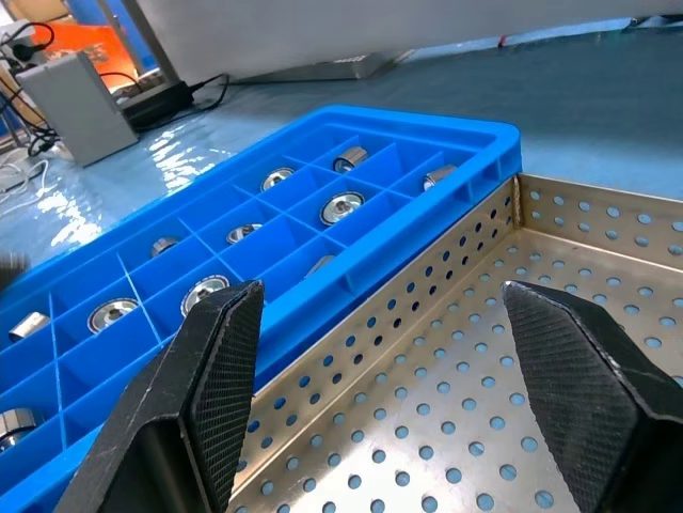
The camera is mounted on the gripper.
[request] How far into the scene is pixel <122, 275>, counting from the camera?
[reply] 0.322 m
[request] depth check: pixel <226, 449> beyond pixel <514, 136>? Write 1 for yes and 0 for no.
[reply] 0
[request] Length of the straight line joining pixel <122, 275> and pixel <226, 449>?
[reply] 0.289 m
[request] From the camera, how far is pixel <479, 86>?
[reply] 0.468 m
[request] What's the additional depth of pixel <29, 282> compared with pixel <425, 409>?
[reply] 0.101 m
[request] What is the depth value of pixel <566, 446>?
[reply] 0.077 m
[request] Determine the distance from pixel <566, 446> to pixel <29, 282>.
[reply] 0.341 m
